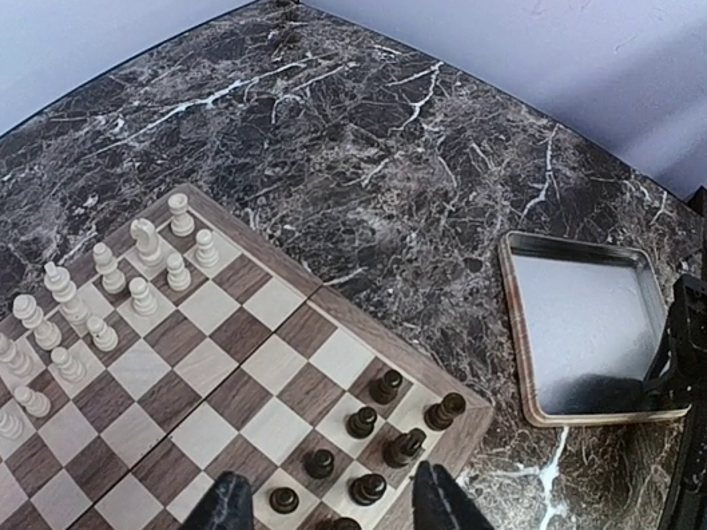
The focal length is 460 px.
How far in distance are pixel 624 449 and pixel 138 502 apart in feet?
1.104

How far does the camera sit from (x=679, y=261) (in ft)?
1.384

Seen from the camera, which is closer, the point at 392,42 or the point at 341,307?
the point at 341,307

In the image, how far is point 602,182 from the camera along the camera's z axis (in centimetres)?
47.4

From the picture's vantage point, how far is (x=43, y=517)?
18.9 centimetres

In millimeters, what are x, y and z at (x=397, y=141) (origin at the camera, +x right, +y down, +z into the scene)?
(45, -124, 451)

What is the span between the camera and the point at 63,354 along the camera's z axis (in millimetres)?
223

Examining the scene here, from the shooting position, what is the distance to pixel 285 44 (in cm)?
53.7

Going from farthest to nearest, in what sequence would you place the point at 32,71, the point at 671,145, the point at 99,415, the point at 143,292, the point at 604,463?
the point at 671,145
the point at 32,71
the point at 604,463
the point at 143,292
the point at 99,415

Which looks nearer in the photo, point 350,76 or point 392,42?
point 350,76

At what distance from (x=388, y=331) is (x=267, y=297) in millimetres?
82

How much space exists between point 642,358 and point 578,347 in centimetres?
7.1

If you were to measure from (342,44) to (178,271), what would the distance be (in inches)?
16.42

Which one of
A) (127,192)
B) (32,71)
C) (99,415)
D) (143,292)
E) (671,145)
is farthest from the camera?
(671,145)

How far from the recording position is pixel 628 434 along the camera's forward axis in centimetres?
30.1

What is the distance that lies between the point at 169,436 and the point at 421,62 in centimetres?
52.5

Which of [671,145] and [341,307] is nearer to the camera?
[341,307]

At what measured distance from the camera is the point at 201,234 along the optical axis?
0.286 m

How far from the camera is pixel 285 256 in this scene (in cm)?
31.8

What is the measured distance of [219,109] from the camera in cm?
44.4

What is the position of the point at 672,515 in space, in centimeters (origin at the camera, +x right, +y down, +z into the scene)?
(25.2, 19.7, 26.3)

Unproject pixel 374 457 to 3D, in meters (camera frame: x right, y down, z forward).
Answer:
(0.013, 0.110, 0.249)

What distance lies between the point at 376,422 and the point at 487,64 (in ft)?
1.805
